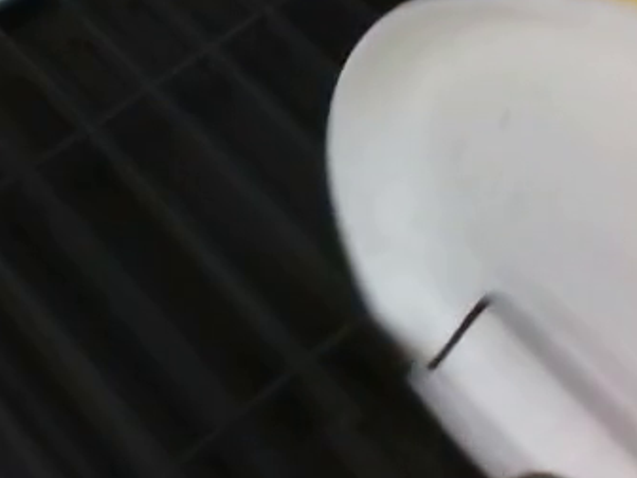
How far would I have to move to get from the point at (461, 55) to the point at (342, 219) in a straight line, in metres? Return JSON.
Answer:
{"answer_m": 0.085}
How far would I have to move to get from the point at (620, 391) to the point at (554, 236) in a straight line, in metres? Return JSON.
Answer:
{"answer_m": 0.051}
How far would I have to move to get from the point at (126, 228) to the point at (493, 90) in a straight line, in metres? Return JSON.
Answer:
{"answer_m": 0.158}
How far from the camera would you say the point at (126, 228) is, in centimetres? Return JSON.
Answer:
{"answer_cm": 43.7}
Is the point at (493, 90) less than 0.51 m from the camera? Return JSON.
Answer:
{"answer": true}
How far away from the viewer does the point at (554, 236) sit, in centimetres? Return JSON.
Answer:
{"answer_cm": 36.2}
